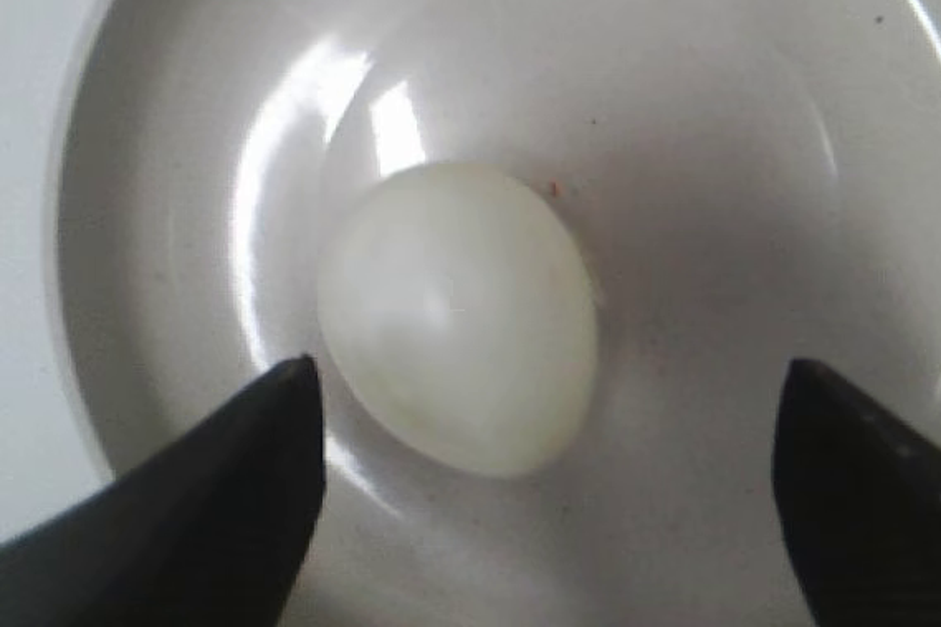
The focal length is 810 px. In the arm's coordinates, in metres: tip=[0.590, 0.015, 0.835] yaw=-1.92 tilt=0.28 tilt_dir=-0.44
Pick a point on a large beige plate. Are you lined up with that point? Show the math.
Large beige plate: pixel (766, 48)
Where the gripper would land: (537, 326)
Gap right in the image ~ 0.050 m
Gap up in the image ~ 0.063 m
Image right, in the arm's axes = (cos(yaw), sin(yaw)) = (cos(-1.92), sin(-1.92)) = (-0.342, -0.940)
Image up, in the arm's axes = (-sin(yaw), cos(yaw)) = (0.940, -0.342)
Move = gap right * image right + gap up * image up = 0.050 * (-0.342, -0.940) + 0.063 * (0.940, -0.342) = (0.042, -0.069) m
Target = tip + move = (0.590, 0.015) + (0.042, -0.069) = (0.632, -0.054) m
Length of the move = sqrt(0.042**2 + (-0.069)**2) = 0.081 m
Lined up (within 0.02 m)? 0.081 >= 0.02, so no
